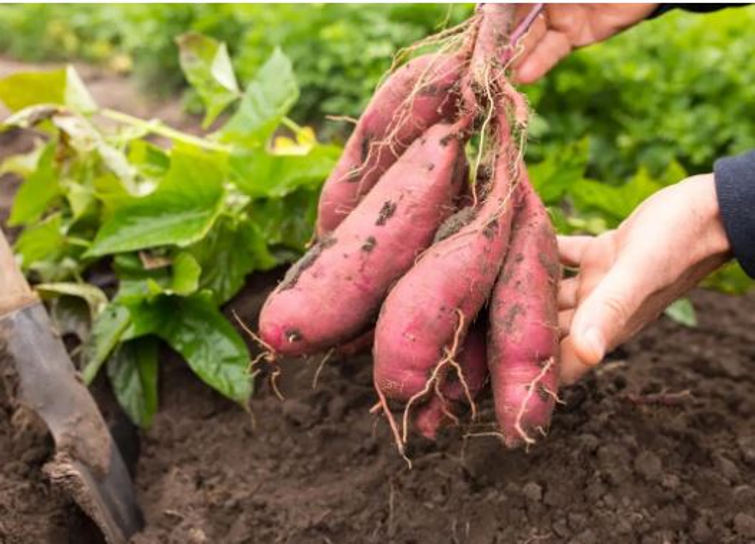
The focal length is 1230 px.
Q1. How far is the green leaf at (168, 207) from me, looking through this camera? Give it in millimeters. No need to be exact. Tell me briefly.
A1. Estimated at 972 mm.

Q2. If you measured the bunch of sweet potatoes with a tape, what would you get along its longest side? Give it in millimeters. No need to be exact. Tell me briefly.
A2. Best guess, 267 mm.

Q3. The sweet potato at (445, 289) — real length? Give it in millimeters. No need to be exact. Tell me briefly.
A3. About 183 mm, I think.

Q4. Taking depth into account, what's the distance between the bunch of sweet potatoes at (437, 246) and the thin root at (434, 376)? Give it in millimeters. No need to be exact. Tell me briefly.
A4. Straight line: 84 mm.

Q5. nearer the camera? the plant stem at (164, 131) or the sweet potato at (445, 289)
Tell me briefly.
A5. The sweet potato is nearer the lens.

